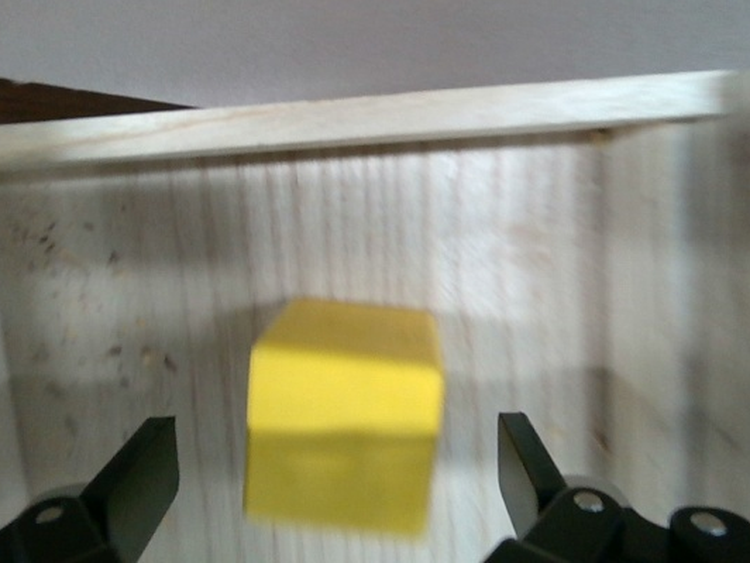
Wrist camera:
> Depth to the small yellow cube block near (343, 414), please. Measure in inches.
5.9
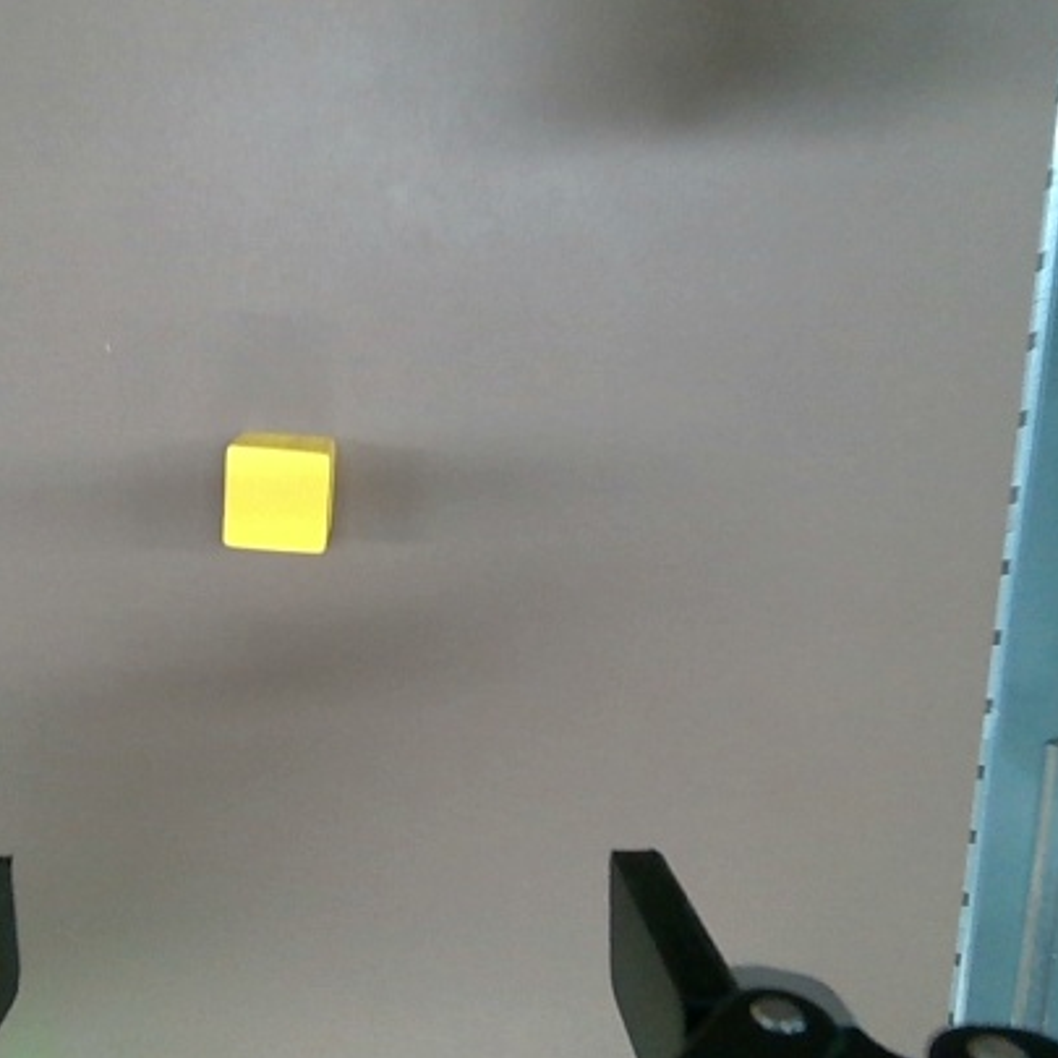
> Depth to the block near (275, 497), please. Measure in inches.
18.9
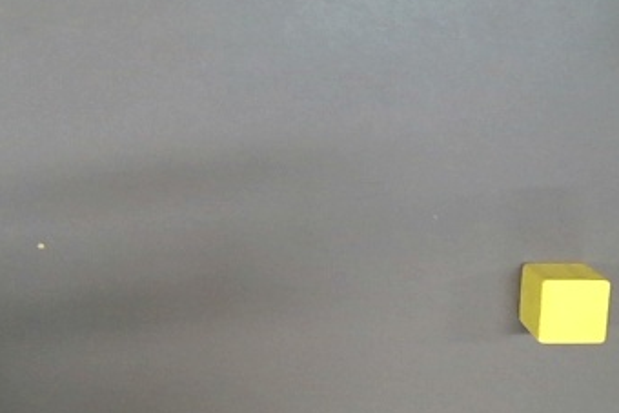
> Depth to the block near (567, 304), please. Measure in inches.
20.1
